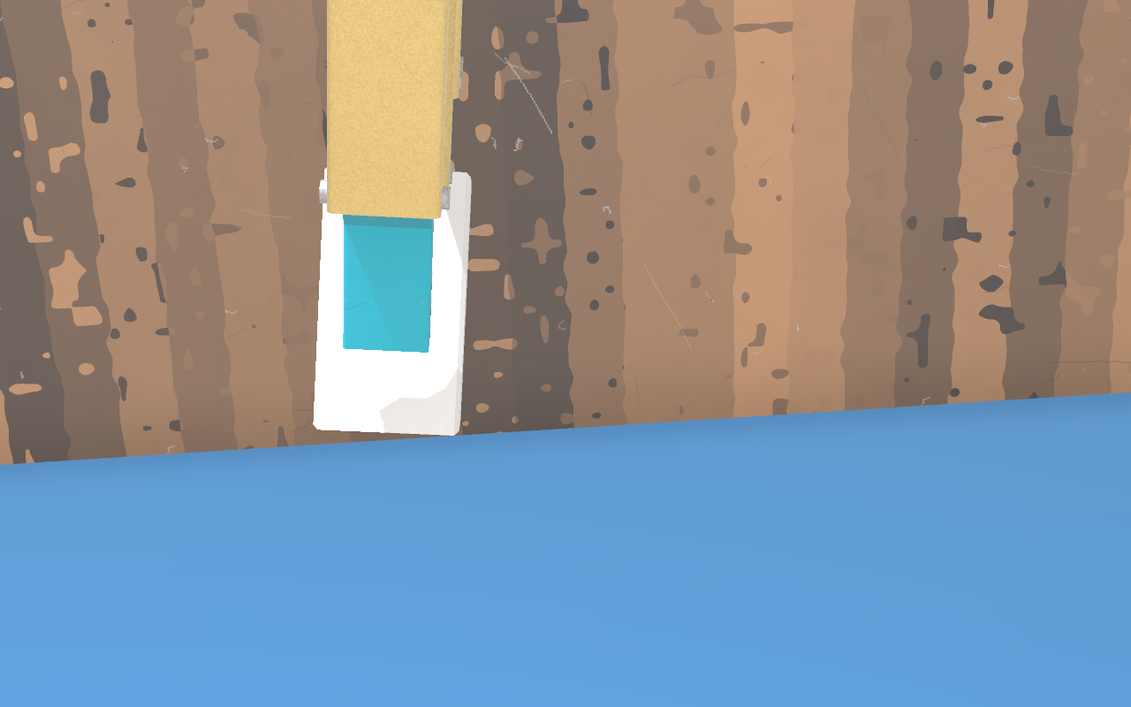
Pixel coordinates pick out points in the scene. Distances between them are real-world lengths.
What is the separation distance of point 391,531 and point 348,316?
1.431ft

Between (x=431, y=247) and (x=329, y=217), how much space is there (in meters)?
0.036

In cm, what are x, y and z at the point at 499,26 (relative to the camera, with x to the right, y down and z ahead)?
(-3.1, -15.4, 81.3)

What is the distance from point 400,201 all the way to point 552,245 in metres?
0.523

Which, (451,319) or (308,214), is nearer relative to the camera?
(451,319)

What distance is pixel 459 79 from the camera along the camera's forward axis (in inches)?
15.96

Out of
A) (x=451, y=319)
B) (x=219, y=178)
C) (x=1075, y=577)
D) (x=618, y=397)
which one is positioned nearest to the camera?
(x=451, y=319)

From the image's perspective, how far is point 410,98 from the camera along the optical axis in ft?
1.053

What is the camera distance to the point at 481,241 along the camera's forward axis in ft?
2.787

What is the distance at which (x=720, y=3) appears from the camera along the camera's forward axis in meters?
0.818

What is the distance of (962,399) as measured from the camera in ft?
2.954

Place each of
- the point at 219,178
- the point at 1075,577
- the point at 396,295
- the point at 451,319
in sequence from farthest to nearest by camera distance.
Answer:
the point at 219,178 > the point at 1075,577 > the point at 451,319 > the point at 396,295

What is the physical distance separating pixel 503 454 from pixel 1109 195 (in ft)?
1.085

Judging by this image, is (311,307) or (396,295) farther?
(311,307)

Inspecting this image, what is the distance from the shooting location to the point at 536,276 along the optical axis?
0.858 meters

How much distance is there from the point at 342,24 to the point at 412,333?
0.074 m

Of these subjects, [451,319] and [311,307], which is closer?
[451,319]

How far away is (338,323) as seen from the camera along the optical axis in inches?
14.94

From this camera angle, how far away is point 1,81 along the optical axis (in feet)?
2.637

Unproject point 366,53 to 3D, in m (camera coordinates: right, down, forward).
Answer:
(-0.037, -0.055, 0.317)

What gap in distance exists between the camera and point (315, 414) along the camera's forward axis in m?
0.381

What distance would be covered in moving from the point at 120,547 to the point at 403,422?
43.8 cm

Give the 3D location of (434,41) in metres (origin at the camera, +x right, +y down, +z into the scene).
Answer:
(-0.024, -0.057, 0.316)
